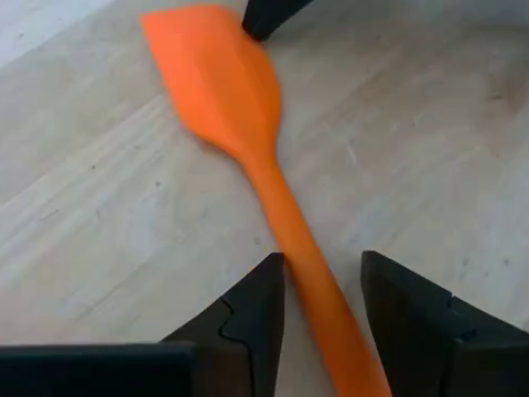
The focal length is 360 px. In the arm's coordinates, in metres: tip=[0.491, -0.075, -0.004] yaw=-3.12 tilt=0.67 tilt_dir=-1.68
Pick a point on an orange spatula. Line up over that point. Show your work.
Orange spatula: at (235, 122)
Where the gripper would land: (320, 264)
Gap right in the image ≈ -0.027 m
Gap up in the image ≈ 0.047 m
Image right, in the arm's axes = (cos(yaw), sin(yaw)) = (cos(-3.12), sin(-3.12)) = (-1.000, -0.022)
Image up, in the arm's axes = (-sin(yaw), cos(yaw)) = (0.022, -1.000)
Move = gap right * image right + gap up * image up = -0.027 * (-1.000, -0.022) + 0.047 * (0.022, -1.000) = (0.028, -0.046) m
Goal = tip + move = (0.491, -0.075) + (0.028, -0.046) = (0.519, -0.121) m
Distance to move = sqrt(0.028^2 + (-0.046)^2) = 0.054 m
Lined up already (within 0.02 m)? 0.054 >= 0.02, so no
